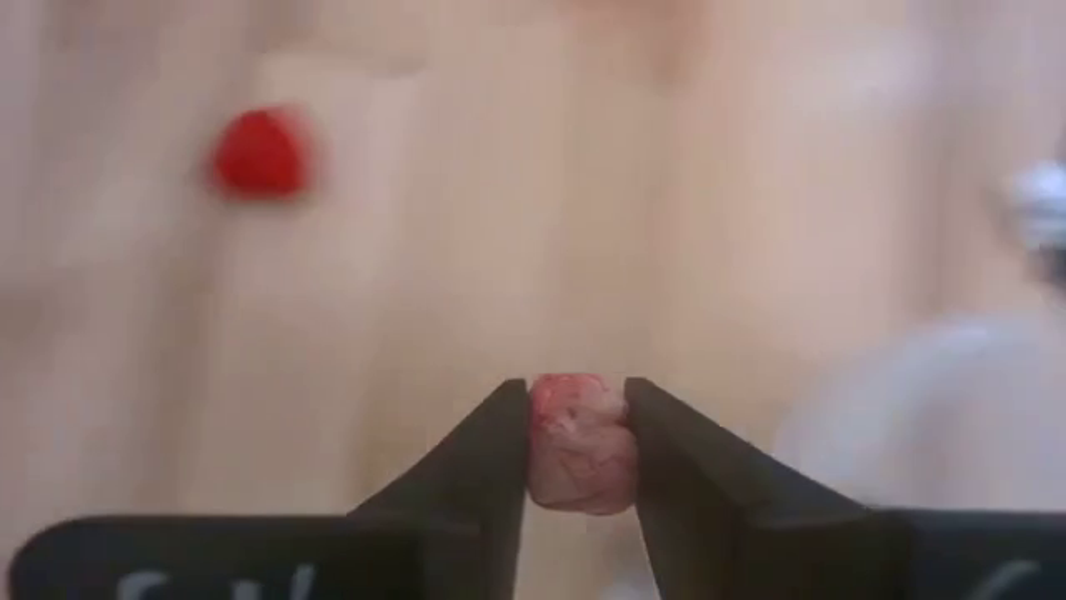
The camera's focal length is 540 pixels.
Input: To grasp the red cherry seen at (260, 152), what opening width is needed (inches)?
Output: 1.0 inches.
